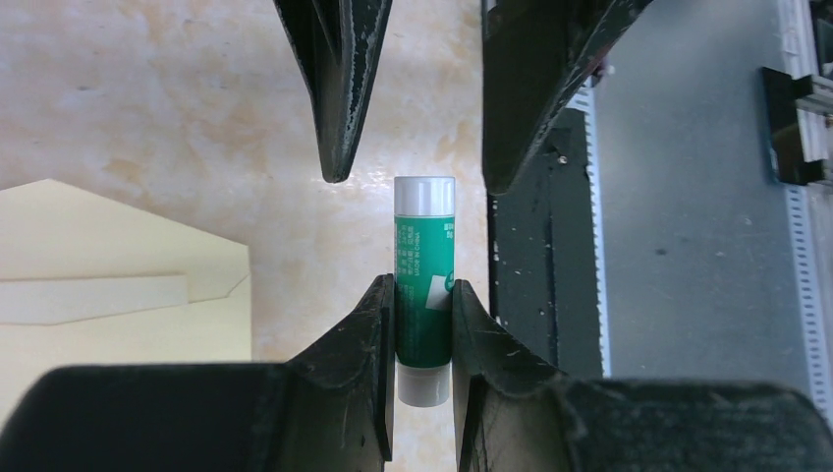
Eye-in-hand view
In this image, is the green label narrower than 3 cm? Return a boolean.
true
How long would the green label be if I held it up to a ruler?
about 4.7 cm
depth from camera for the green label
about 12.9 cm
From the camera, how far is the green glue stick?
about 12.8 cm
How far off is the envelope at pixel (126, 285) from the green label at pixel (423, 231)?
about 23.5 cm
